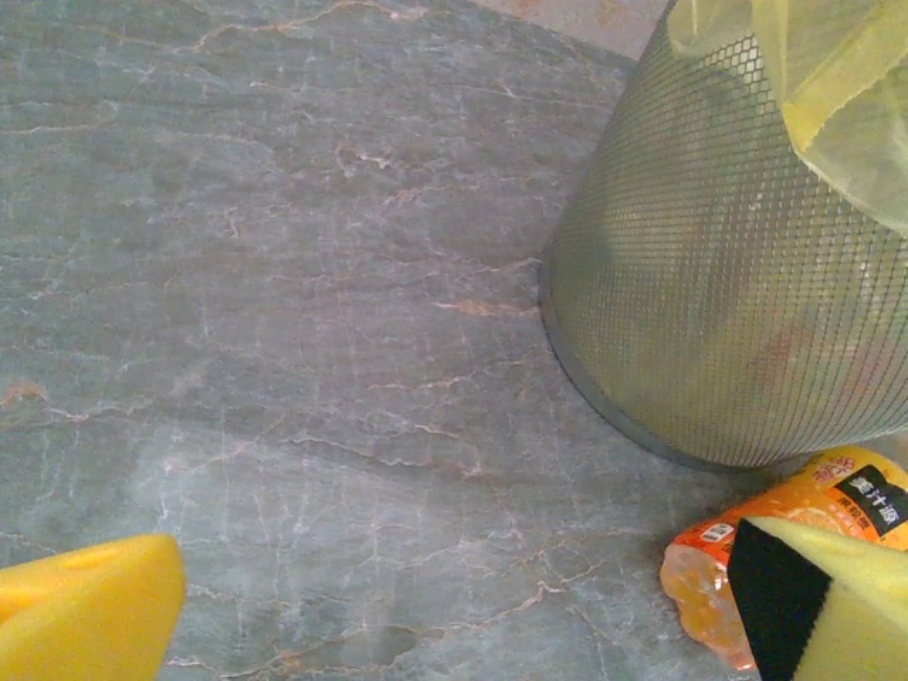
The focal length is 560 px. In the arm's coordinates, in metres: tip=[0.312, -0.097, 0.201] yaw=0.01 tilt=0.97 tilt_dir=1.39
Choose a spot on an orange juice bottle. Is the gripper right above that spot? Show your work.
Orange juice bottle: at (849, 493)
Where the gripper would land: (352, 606)
Gap right in the image ≈ 0.236 m
Gap up in the image ≈ 0.049 m
Image right, in the arm's axes = (cos(yaw), sin(yaw)) = (cos(0.01), sin(0.01)) = (1.000, 0.010)
Image up, in the arm's axes = (-sin(yaw), cos(yaw)) = (-0.010, 1.000)
Move = gap right × image right + gap up × image up = 0.236 × (1.000, 0.010) + 0.049 × (-0.010, 1.000) = (0.236, 0.051) m
Target = tip + move = (0.312, -0.097) + (0.236, 0.051) = (0.548, -0.046) m
Length of the move = √(0.236² + 0.051²) = 0.241 m
Lined up (within 0.02 m)? 0.241 ≥ 0.02, so no
